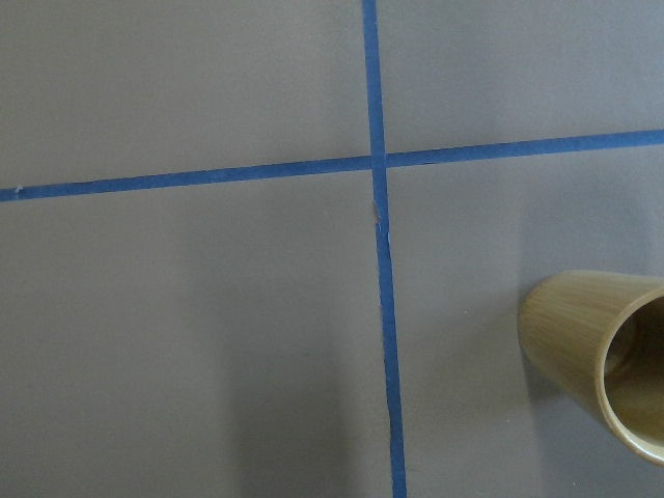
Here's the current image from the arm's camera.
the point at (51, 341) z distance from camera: 38.0 centimeters.
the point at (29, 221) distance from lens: 38.1 centimeters.
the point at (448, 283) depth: 34.8 centimeters.
